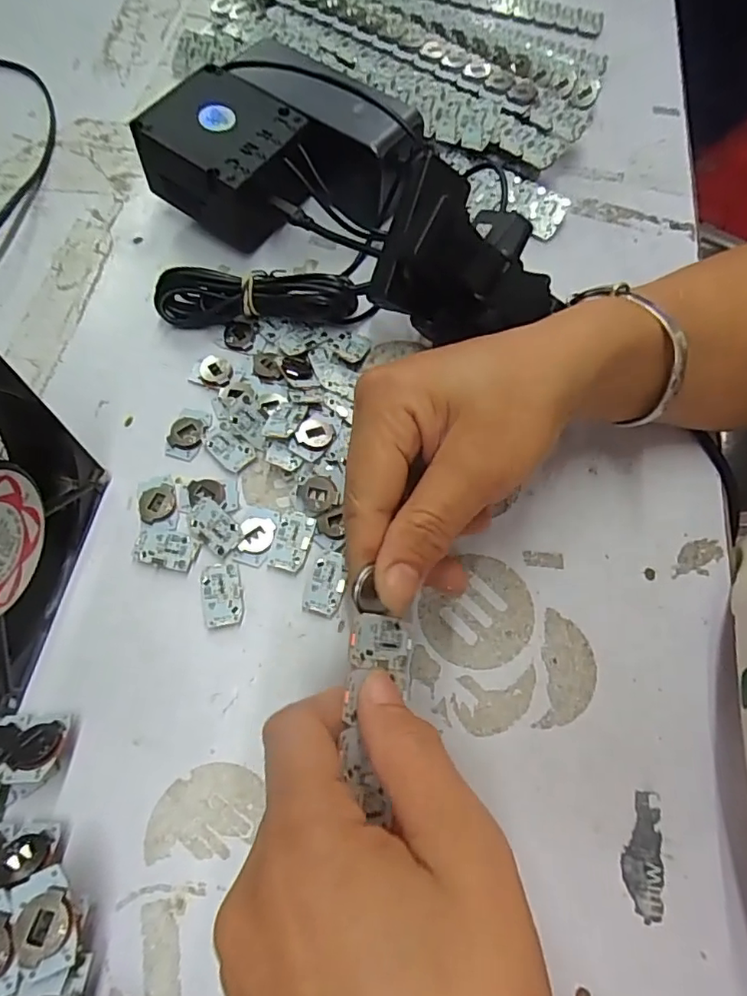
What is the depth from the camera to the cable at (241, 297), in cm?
32.0
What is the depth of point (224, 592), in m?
0.265
